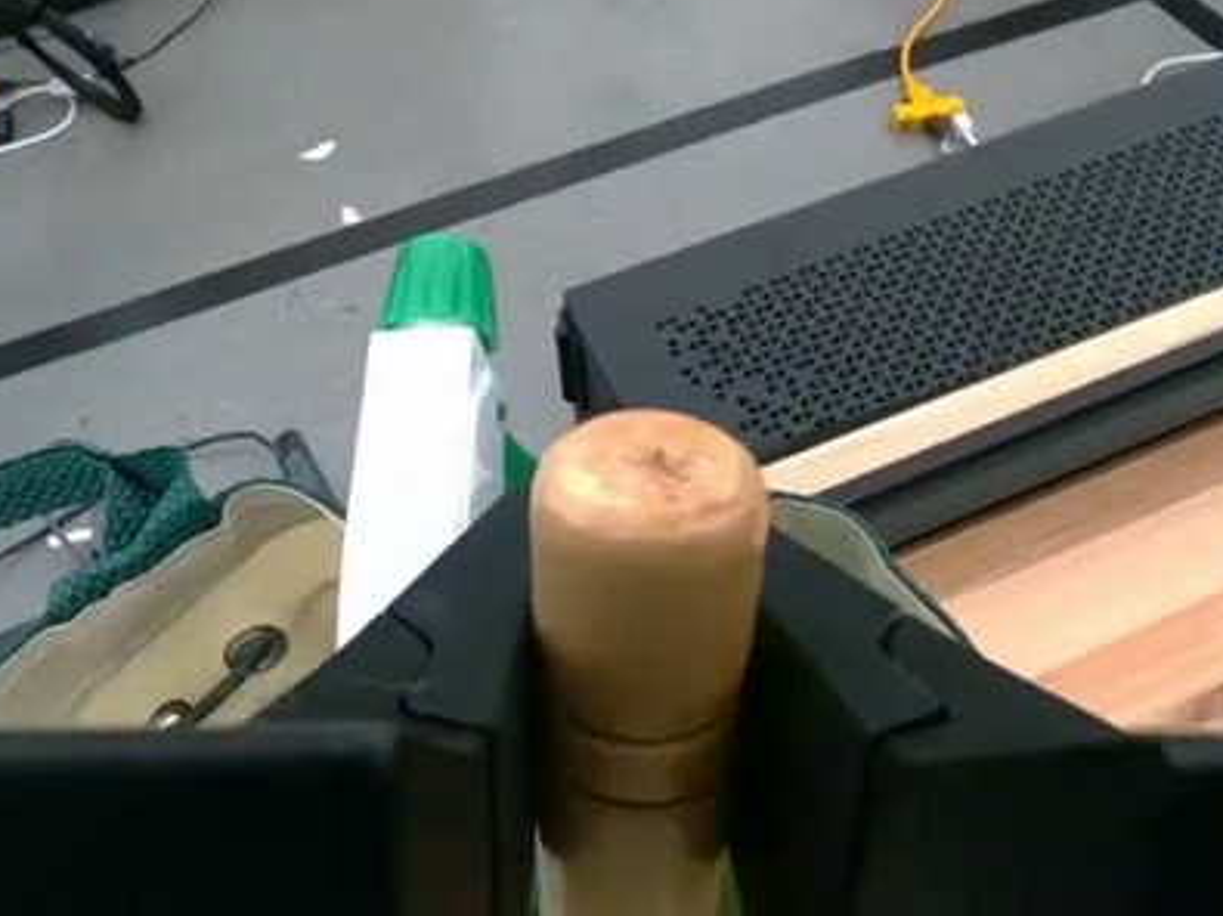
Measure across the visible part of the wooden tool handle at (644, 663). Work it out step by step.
Actual span: about 1.5 cm
Edges: (543, 663), (744, 663)
Span in the image = 744 - 543 = 201 px
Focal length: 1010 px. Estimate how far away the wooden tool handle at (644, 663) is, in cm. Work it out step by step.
Depth = focal length * actual span / span in the image = 1010 * 1.5 / 201 = 7.5 cm
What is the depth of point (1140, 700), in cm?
25.5
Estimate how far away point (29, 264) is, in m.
1.634
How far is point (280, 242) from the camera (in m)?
1.607
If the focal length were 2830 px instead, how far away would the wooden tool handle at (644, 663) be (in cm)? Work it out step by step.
Depth = focal length * actual span / span in the image = 2830 * 1.5 / 201 = 21.1 cm
